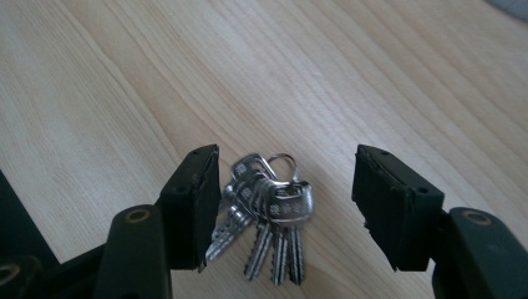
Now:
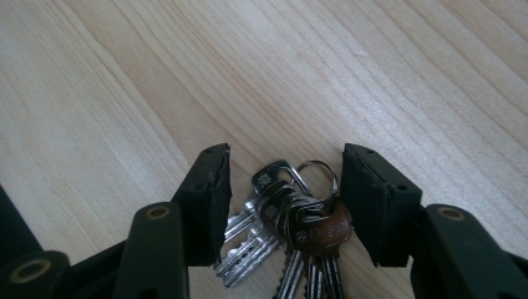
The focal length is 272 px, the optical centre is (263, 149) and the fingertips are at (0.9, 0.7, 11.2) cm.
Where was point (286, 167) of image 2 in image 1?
[258, 158]
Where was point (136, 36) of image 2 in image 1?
[139, 52]
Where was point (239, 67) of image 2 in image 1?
[224, 81]
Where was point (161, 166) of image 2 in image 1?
[155, 158]
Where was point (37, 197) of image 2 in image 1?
[38, 184]
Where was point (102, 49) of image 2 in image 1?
[109, 61]
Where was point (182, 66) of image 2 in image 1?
[177, 78]
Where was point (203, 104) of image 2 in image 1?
[193, 108]
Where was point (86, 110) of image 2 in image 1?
[91, 110]
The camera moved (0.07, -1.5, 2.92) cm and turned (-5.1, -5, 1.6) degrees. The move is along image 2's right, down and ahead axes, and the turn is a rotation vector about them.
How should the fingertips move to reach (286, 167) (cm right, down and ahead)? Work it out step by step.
In image 1: (258, 158)
Lens distortion: small
Corrected for the turn = (258, 158) rotated by (5.1, 5, -1.6) degrees = (282, 134)
Shift in y = 134 - 167 = -33 px
Pixels from centre = 134 - 149 = -15 px
Depth = (focal length * move down - pixels from centre * move ahead) / shift = (272 * (-1.5) - (-15) * 2.92) / (-33) = (-408 - (-43.8)) / (-33) = -364.2 / (-33) = 11.0 cm
Right of the camera = (x - centre x) * depth / focal length = (286 - 263) * 11.0 / 272 = 0.9 cm
Down from the camera = (y - centre y) * depth / focal length = (167 - 149) * 11.0 / 272 = 0.7 cm
Offset = (right, down, depth) - fingertips = (0.9, 0.7, 11.0) - (0.9, 0.7, 11.2) = (0.0, 0.0, -0.2) cm
Is that point where the fingertips would close? yes
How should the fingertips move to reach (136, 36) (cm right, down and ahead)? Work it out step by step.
In image 1: (139, 52)
Lens distortion: small
Corrected for the turn = (139, 52) rotated by (5.1, 5, -1.6) degrees = (160, 31)
Shift in x = 160 - 136 = 24 px
Pixels from centre = 160 - 263 = -103 px
Depth = (focal length * move right - pixels from centre * move ahead) / shift = (272 * 0.07 - (-103) * 2.92) / 24 = (19.04 - (-300.76)) / 24 = 319.8 / 24 = 13.3 cm
Right of the camera = (x - centre x) * depth / focal length = (136 - 263) * 13.3 / 272 = -6.2 cm
Down from the camera = (y - centre y) * depth / focal length = (36 - 149) * 13.3 / 272 = -5.5 cm
Offset = (right, down, depth) - fingertips = (-6.2, -5.5, 13.3) - (0.9, 0.7, 11.2) = (-7.1, -6.2, 2.1) cm
Is that point where the fingertips would close? no
